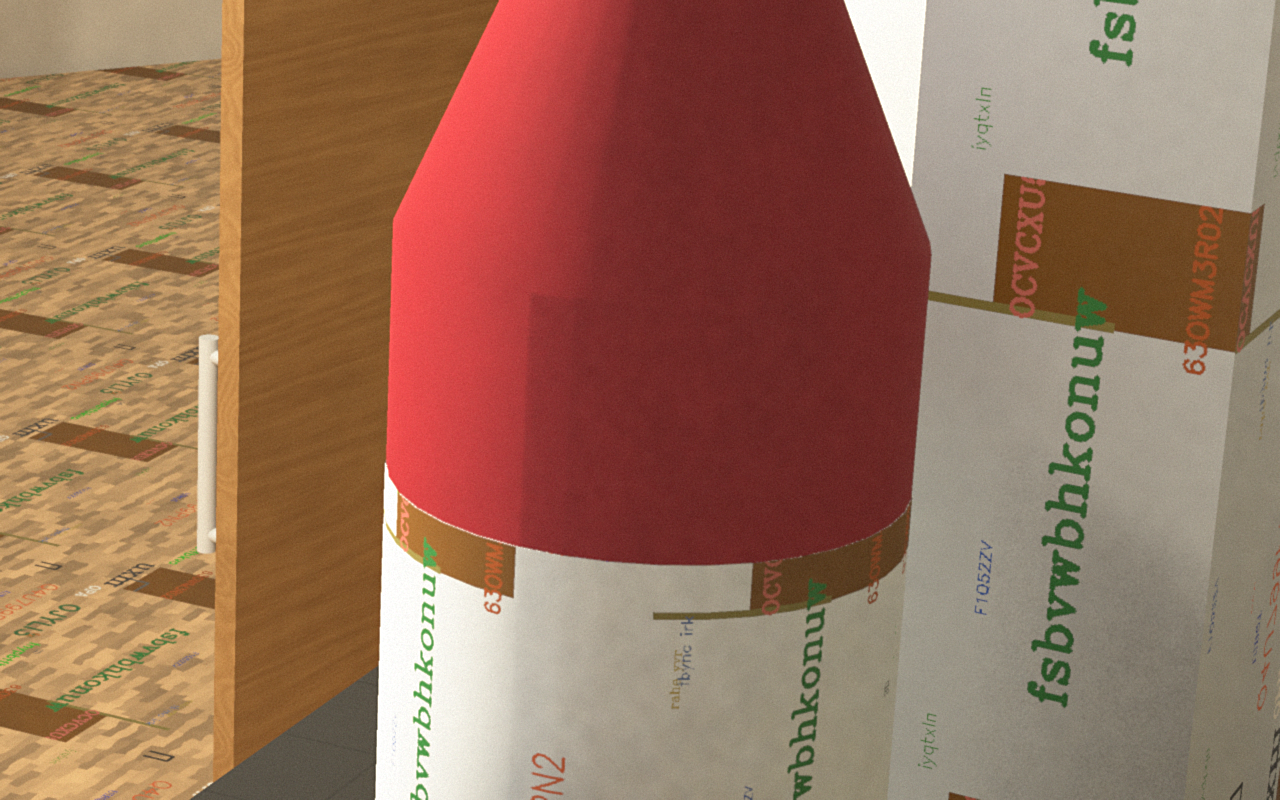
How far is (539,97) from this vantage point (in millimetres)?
419

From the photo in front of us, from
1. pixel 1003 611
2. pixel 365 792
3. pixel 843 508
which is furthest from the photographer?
pixel 365 792

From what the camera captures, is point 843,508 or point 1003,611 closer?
point 843,508

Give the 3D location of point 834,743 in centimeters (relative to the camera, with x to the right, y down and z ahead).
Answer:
(2.7, 4.8, 44.2)

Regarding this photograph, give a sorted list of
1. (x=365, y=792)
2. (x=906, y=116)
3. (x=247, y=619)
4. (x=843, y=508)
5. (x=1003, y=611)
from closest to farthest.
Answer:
(x=843, y=508) → (x=1003, y=611) → (x=365, y=792) → (x=906, y=116) → (x=247, y=619)

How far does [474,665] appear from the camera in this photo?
0.43 metres

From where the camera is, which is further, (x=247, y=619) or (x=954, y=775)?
(x=247, y=619)

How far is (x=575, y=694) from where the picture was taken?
1.406ft

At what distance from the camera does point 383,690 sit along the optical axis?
1.504ft

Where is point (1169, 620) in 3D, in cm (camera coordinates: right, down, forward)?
(8.0, 3.3, 47.8)

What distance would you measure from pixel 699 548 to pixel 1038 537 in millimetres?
82

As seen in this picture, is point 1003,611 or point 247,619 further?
point 247,619

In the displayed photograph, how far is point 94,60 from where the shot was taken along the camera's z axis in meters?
4.24

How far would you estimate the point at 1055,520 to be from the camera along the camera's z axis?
1.581ft

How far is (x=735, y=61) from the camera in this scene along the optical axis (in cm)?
41.5

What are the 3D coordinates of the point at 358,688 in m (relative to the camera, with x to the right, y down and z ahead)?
(-0.067, 0.069, 0.756)

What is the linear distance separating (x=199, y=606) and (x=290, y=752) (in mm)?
1736

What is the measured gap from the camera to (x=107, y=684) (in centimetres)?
228.2

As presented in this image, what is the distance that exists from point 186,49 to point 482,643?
156.21 inches

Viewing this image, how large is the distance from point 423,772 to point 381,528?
1.34 m

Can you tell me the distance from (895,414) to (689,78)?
0.06 meters

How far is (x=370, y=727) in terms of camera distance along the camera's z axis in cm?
73.5
